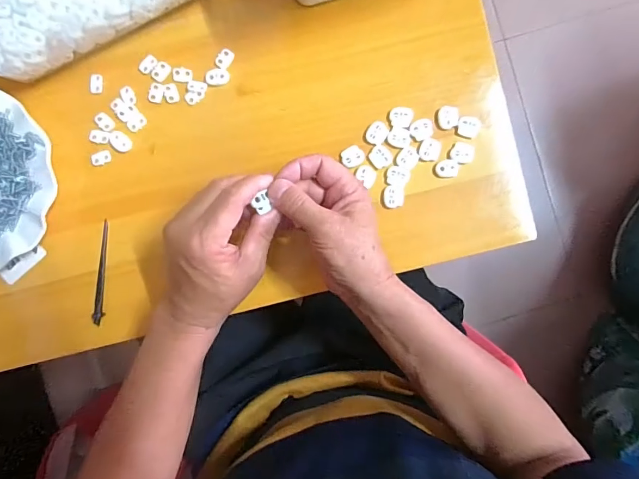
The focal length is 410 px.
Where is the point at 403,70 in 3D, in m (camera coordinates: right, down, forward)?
(0.085, -0.171, 0.417)

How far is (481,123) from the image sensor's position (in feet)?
1.350

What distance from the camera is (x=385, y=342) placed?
0.363m

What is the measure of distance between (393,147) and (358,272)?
151 millimetres

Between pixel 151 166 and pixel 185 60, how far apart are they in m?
0.111

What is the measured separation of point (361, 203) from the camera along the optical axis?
346mm

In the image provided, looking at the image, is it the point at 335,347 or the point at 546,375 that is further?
the point at 546,375

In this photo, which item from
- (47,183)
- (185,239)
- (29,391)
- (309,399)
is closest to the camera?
(185,239)

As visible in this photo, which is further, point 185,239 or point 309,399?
point 309,399

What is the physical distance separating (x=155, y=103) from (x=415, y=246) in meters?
0.299

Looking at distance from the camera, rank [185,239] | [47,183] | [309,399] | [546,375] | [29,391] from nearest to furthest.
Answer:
1. [185,239]
2. [47,183]
3. [309,399]
4. [29,391]
5. [546,375]

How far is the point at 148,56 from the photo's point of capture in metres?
0.411

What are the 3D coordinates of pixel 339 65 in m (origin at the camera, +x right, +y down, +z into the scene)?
(0.021, -0.176, 0.417)

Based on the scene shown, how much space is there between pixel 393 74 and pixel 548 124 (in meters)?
0.807

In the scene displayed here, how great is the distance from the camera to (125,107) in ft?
1.345

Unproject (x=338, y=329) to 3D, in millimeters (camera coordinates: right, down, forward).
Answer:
(22, 106, 489)

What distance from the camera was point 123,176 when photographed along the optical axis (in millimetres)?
416

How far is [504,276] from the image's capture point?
1009 mm

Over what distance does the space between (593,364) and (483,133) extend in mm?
700

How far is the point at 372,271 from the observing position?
1.087 ft

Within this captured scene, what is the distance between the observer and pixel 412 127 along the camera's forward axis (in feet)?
1.354

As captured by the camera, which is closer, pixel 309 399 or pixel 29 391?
pixel 309 399

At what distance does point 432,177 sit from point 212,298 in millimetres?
243
